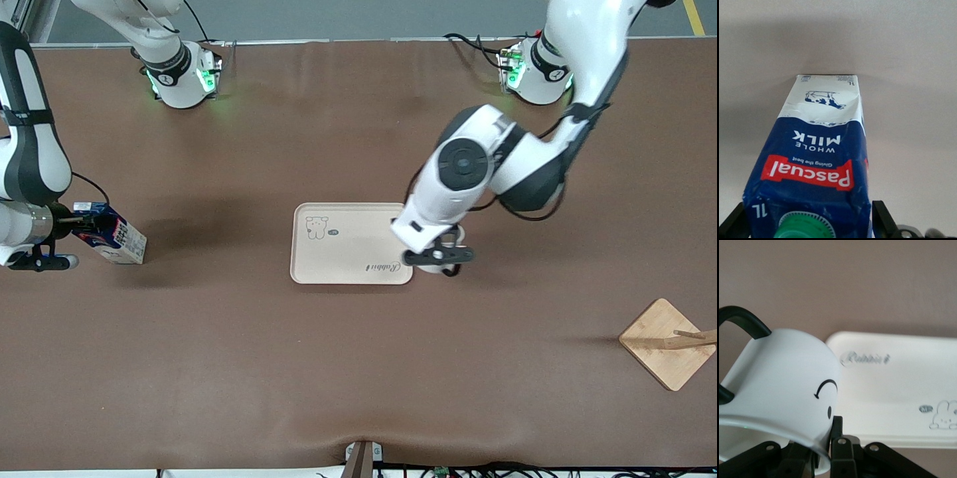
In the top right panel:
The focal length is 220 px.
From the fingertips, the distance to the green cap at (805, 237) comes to 6 cm.
